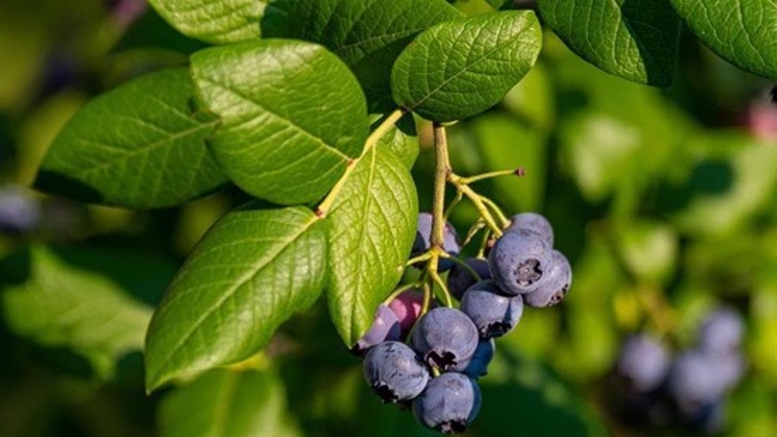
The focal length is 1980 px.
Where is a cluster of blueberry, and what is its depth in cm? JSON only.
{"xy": [463, 331], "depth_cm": 46.0}
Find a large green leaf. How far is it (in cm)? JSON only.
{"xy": [368, 238], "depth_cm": 46.4}
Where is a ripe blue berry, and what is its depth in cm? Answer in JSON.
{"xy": [446, 339], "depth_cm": 45.9}
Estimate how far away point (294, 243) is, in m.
0.462
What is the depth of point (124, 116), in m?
0.521
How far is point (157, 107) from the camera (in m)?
0.514
